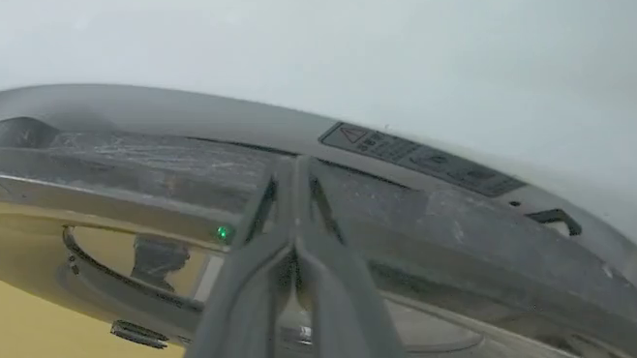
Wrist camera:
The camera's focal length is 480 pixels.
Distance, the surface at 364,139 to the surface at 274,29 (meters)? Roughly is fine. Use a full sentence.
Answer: The surface at 364,139 and the surface at 274,29 sit about 0.05 m from each other.
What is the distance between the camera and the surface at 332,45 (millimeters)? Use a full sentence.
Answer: From the viewpoint of this photo, the surface at 332,45 is 131 mm away.
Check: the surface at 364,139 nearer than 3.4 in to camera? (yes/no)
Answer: no
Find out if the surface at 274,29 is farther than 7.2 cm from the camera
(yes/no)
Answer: yes
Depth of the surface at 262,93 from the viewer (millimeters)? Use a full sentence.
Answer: From where the picture was taken, the surface at 262,93 is about 153 mm away.
